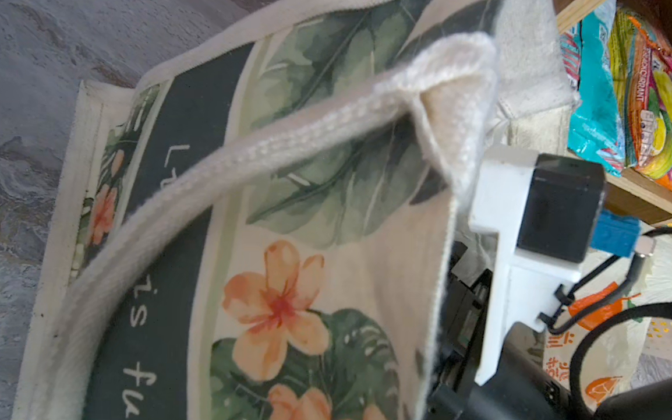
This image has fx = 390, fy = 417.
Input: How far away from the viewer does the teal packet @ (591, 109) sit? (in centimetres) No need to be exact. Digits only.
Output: 24
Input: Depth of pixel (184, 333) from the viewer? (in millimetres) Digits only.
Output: 140
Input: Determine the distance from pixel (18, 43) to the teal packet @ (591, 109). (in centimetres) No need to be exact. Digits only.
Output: 38
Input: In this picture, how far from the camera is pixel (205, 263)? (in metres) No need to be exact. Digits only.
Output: 0.14
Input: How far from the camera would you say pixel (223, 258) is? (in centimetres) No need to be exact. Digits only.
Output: 14
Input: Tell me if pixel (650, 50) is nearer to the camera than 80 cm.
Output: Yes.
